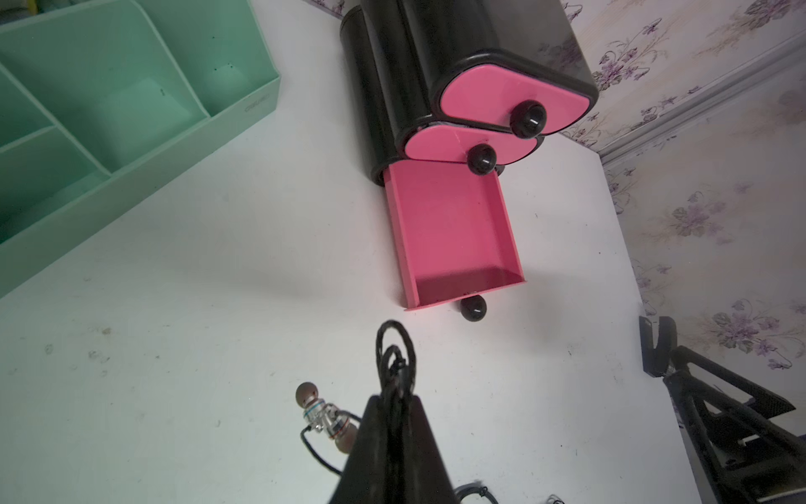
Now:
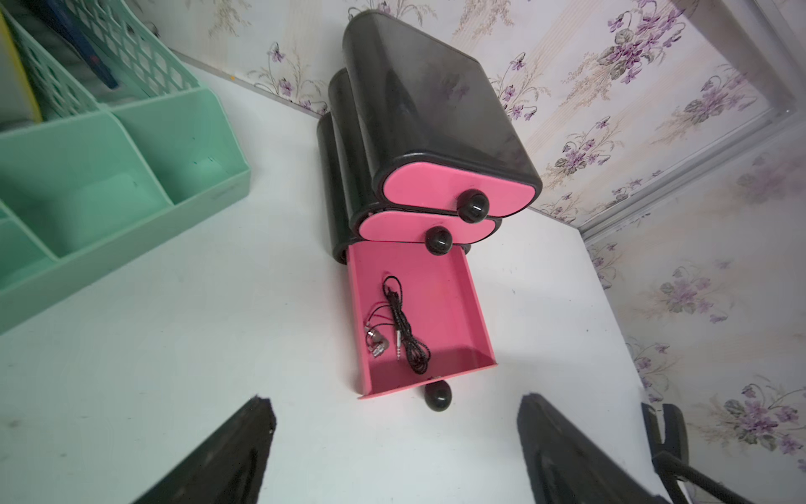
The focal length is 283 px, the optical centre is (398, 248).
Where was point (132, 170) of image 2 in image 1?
[159, 75]
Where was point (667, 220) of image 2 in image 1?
[693, 143]
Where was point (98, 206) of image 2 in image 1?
[131, 117]
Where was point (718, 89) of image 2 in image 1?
out of view
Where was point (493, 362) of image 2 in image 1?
[521, 279]
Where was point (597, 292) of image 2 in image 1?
[611, 217]
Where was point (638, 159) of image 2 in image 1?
[678, 73]
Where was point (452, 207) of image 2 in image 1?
[504, 121]
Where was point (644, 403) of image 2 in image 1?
[641, 316]
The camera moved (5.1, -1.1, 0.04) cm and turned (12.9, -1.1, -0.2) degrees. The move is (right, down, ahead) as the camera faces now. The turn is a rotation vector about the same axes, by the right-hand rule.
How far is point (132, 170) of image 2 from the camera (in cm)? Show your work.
In image 1: (159, 75)
Lens distortion: small, but non-square pixels can throw off triangulation
Estimated depth ≈ 24.8 cm
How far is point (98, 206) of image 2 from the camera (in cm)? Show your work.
In image 1: (131, 117)
Lens distortion: small, but non-square pixels can throw off triangulation
Estimated depth ≈ 23.8 cm
